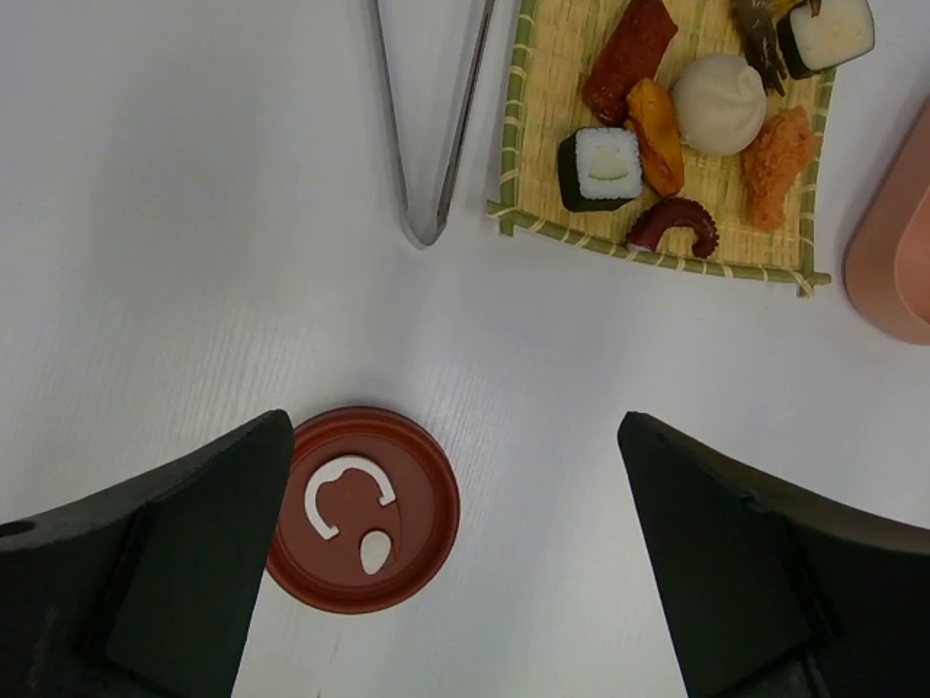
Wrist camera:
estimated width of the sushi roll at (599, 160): 47 millimetres
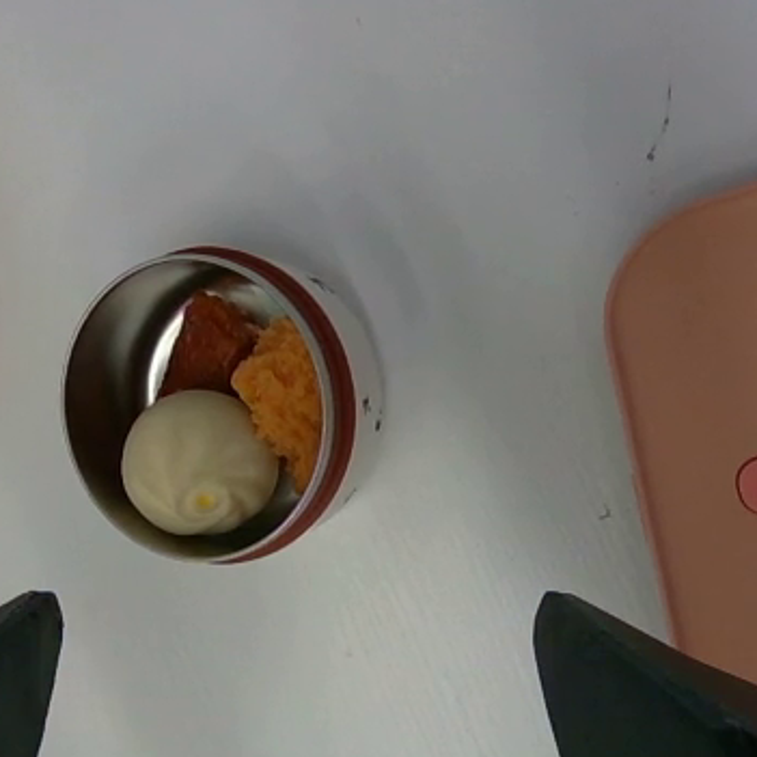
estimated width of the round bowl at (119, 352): 117 millimetres
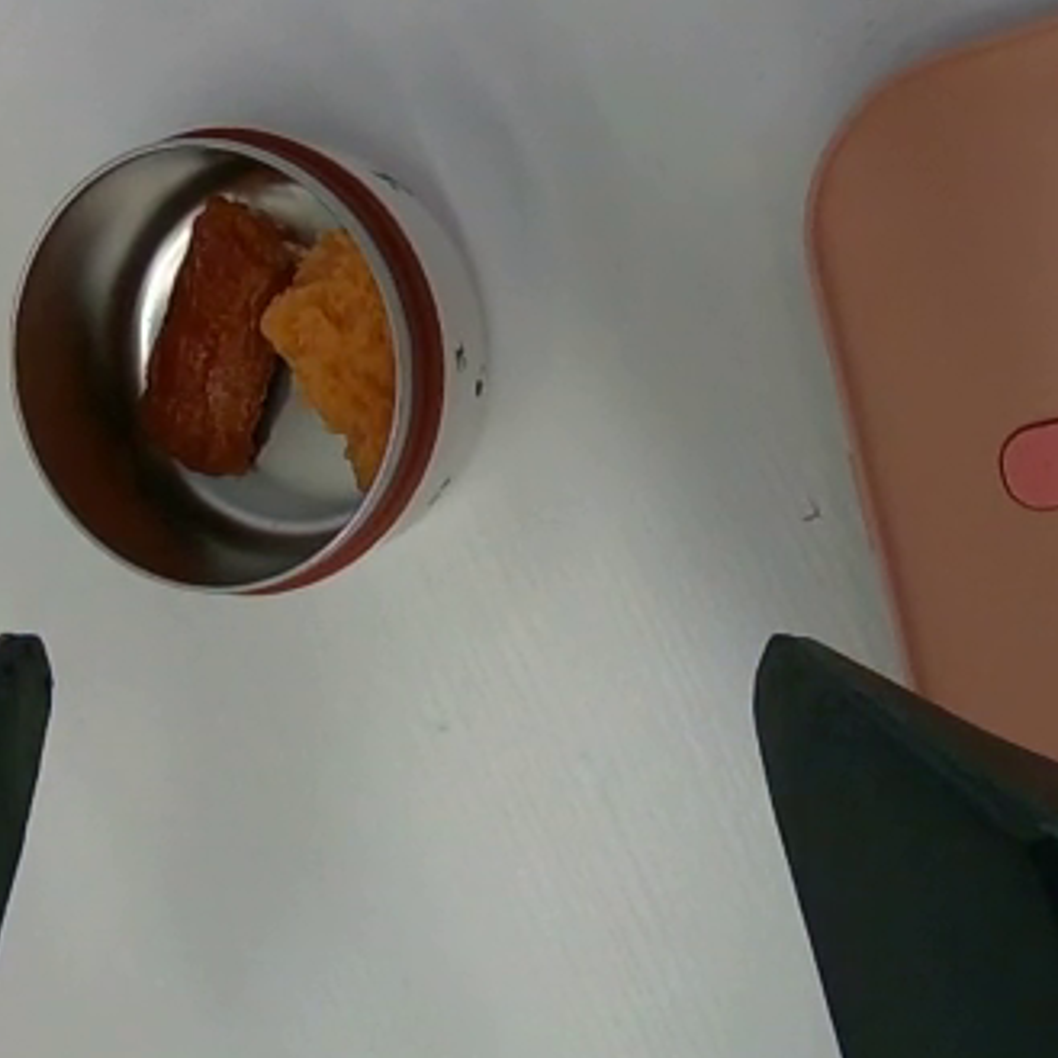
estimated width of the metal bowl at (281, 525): 121 millimetres
